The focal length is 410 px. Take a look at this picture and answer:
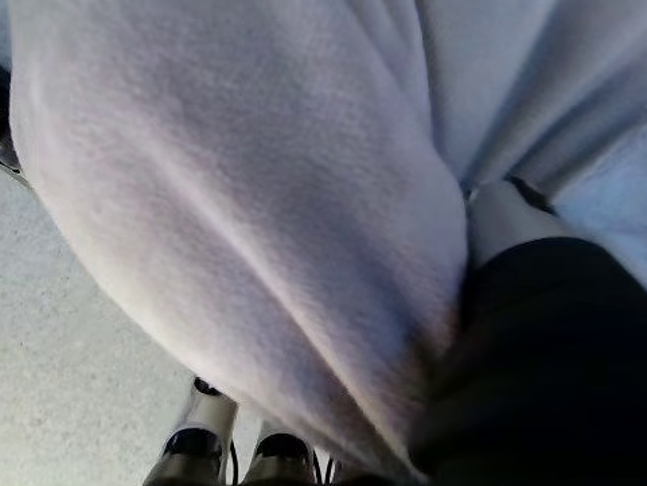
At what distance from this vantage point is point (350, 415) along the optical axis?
0.066 m

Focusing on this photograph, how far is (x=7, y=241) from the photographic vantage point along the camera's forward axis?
1.173ft

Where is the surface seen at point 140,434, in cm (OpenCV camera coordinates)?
(-17.9, 18.7, 39.9)

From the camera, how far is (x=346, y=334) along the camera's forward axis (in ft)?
0.205

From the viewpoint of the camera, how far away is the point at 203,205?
0.065 m

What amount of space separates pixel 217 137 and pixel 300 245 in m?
0.021

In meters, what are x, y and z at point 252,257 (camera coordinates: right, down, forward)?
(-0.011, 0.002, 0.065)

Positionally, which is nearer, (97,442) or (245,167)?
(245,167)

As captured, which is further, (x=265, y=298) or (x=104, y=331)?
(x=104, y=331)

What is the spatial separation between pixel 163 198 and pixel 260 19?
0.031 meters

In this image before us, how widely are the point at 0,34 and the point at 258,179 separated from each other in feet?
1.331

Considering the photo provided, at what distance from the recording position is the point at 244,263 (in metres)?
0.066

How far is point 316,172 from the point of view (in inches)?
2.50

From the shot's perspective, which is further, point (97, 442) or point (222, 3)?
point (97, 442)

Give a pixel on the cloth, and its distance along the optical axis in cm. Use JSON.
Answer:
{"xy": [273, 202], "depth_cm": 6.3}

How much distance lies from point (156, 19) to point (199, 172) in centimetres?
2.3

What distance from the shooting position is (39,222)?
1.177ft

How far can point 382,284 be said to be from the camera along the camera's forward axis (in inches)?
2.48
